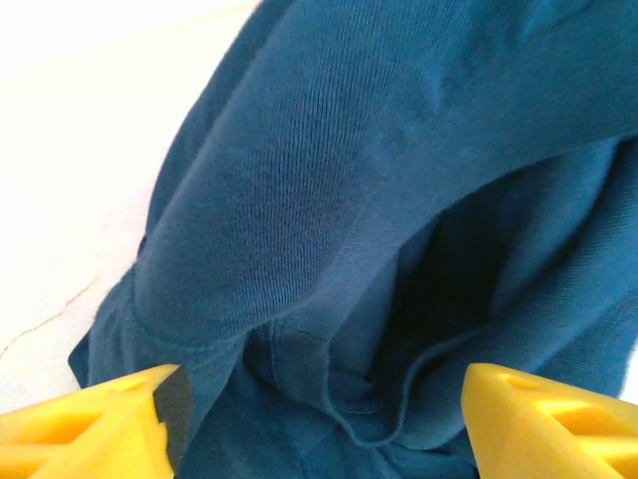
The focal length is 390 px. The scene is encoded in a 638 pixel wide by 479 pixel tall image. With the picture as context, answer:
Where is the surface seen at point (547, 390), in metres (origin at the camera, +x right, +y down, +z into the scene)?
(0.044, 0.029, 0.075)

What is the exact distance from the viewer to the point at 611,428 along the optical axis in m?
0.07

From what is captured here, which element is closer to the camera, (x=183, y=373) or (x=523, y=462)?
(x=523, y=462)

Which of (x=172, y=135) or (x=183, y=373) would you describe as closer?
(x=183, y=373)

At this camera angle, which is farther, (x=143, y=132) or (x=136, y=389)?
(x=143, y=132)

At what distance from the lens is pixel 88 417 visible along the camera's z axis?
0.236ft

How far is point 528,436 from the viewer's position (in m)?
0.07

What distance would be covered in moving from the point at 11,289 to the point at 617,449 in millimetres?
355

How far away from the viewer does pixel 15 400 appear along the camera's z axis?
0.809ft

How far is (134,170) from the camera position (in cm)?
36.1

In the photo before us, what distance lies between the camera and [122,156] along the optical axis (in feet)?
1.21

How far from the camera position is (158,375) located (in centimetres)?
8.4

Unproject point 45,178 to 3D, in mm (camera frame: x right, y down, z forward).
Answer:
(-245, -54, 346)

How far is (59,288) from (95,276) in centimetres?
2.5

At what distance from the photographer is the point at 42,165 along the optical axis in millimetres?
353

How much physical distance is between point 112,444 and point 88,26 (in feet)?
1.68

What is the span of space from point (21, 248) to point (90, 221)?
0.173ft
